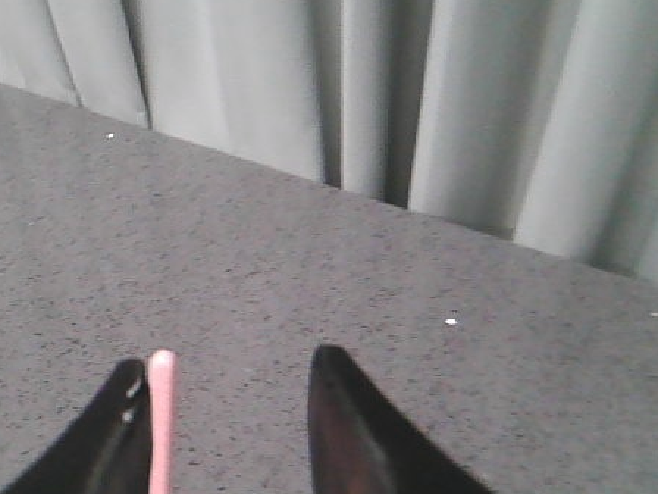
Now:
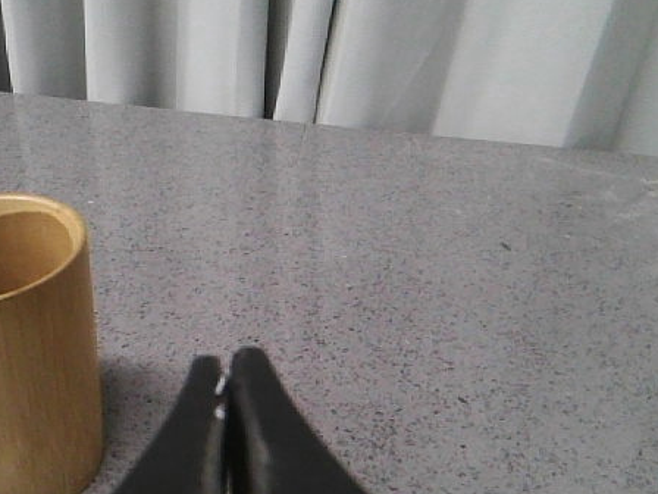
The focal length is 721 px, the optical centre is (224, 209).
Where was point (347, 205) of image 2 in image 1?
out of view
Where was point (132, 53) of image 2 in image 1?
[607, 195]
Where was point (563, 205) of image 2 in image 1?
out of view
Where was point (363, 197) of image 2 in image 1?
out of view
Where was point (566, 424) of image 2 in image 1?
out of view
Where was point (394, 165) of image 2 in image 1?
out of view
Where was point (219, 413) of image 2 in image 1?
on the gripper
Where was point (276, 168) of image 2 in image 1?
out of view
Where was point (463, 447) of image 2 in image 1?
out of view
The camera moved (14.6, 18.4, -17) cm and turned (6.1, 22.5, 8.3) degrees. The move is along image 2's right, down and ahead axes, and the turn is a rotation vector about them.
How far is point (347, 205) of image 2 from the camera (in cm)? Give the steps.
Match in image 1: out of view, so can't triangulate
Estimated depth ≈ 58.4 cm
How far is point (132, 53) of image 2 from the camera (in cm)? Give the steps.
Match in image 1: (607, 195)
Lens distortion: small
Corrected for the turn = (607, 195) rotated by (-6.1, -22.5, -8.3) degrees = (294, 240)
Parallax in y = 240 - 53 = 187 px
Pixels from centre = 240 - 209 = 31 px
Depth = (focal length * move down - pixels from centre * move ahead) / parallax = (721 * 18.4 - 31 * (-17)) / 187 = (13266.4 - (-527)) / 187 = 13793.4 / 187 = 73.8 cm
